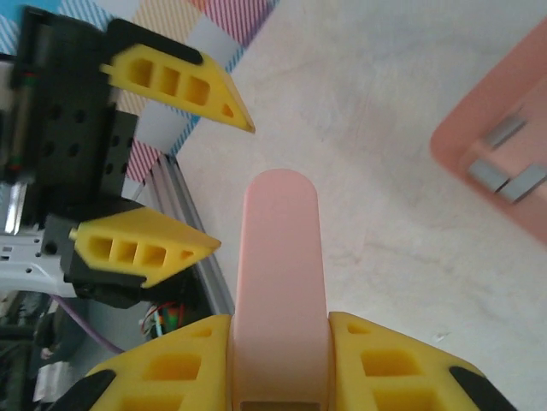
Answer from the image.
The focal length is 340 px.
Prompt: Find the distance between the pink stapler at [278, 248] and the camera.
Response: 8.8 cm

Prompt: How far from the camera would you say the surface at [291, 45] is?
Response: 48.3 cm

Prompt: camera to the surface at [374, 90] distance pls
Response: 34.9 cm

